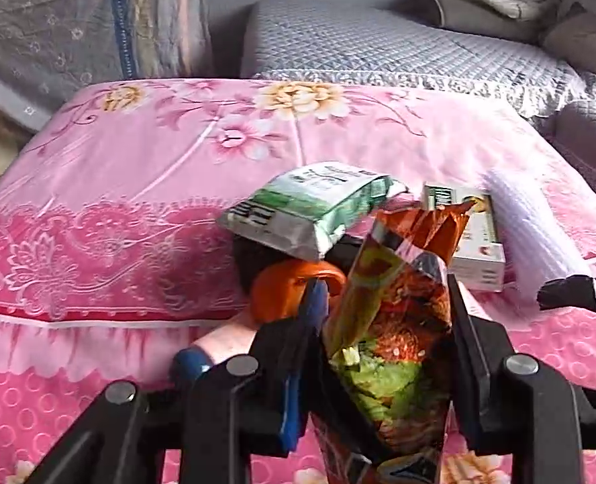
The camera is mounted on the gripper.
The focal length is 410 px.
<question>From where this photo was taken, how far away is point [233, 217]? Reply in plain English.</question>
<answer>About 28.7 cm.</answer>
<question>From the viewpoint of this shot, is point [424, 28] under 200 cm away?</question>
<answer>Yes</answer>
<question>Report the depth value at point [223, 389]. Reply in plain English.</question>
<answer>Around 7.6 cm.</answer>
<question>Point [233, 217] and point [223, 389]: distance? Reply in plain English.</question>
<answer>Straight line: 21.8 cm.</answer>
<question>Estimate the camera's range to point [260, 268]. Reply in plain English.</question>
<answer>29.4 cm.</answer>
